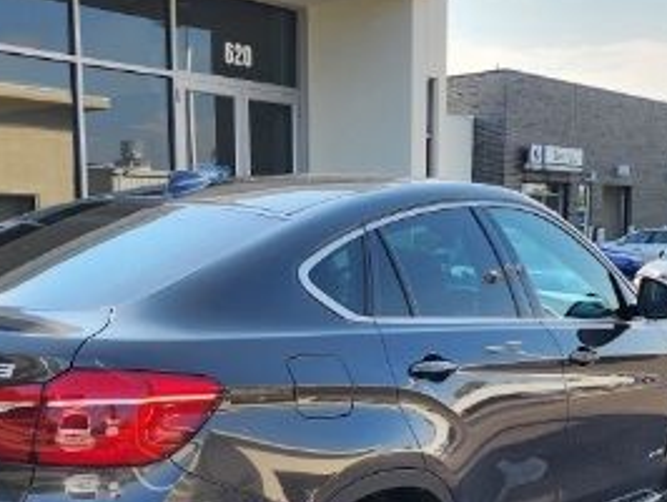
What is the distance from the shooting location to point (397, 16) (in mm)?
12158

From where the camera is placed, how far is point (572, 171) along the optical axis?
130 ft

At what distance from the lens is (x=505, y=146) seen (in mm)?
36158

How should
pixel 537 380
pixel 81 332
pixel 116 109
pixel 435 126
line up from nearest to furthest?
pixel 81 332 < pixel 537 380 < pixel 116 109 < pixel 435 126

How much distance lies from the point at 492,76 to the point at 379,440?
114 ft

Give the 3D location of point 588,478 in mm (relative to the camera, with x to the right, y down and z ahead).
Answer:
(994, 888, 4058)

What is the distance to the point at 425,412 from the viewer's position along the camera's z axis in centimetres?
316

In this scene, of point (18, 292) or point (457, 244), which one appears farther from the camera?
point (457, 244)

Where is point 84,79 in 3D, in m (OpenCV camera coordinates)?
(-2.49, -1.69, 10.56)

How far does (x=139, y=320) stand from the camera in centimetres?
262

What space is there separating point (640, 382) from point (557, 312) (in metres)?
0.65

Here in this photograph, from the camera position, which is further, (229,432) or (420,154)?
(420,154)

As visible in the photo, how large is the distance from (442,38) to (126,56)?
4216mm

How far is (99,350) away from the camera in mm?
2461

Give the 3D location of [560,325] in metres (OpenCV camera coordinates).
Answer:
(0.86, 0.29, 4.03)

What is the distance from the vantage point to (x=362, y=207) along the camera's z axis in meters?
3.42

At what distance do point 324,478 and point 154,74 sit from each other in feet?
29.8

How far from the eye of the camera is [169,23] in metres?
11.4

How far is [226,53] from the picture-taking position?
39.8 ft

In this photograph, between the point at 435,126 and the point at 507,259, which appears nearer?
the point at 507,259

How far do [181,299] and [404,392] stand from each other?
2.53 ft

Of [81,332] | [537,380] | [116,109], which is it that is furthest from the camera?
[116,109]

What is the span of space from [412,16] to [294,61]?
1.65m
